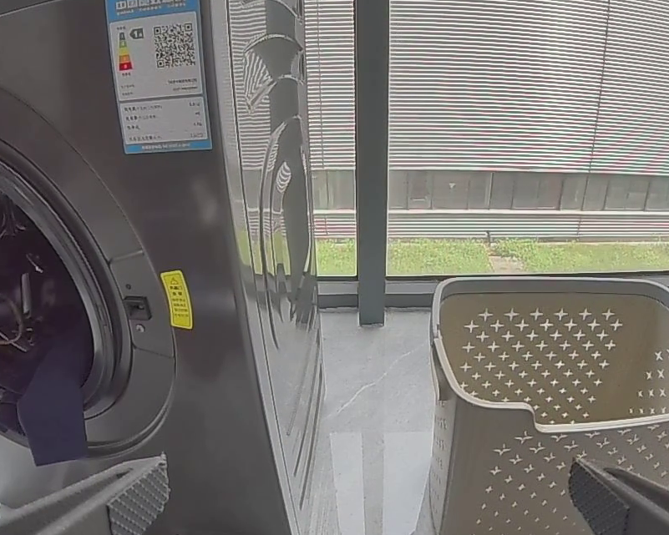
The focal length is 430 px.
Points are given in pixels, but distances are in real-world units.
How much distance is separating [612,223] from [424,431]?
814 millimetres

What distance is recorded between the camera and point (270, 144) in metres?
0.39

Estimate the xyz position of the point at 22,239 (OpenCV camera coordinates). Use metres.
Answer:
(-0.295, -0.024, 0.361)

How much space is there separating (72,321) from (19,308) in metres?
0.07

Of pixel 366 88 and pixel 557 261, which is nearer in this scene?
pixel 366 88

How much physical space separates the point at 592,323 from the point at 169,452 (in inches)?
24.49

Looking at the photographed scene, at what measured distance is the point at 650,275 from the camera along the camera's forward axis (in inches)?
45.51

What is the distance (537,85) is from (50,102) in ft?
3.22

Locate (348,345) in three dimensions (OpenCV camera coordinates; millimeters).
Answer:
(33, 188, 1045)

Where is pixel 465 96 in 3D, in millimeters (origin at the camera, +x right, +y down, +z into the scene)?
(300, -394, 932)

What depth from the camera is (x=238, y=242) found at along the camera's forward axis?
0.32m

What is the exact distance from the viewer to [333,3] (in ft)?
2.65

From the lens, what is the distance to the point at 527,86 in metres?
0.91

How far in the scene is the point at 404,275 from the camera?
3.939 feet

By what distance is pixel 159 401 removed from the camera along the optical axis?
0.41 m

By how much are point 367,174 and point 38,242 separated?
67.5 centimetres

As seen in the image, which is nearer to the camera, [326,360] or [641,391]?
[641,391]

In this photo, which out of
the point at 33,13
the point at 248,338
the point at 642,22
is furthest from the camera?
the point at 642,22

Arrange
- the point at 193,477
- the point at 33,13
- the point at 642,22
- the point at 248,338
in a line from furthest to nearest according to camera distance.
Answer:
the point at 642,22 > the point at 193,477 > the point at 248,338 > the point at 33,13

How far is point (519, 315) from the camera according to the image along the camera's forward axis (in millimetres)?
627

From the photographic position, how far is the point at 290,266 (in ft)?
1.62

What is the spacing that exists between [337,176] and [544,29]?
0.59m
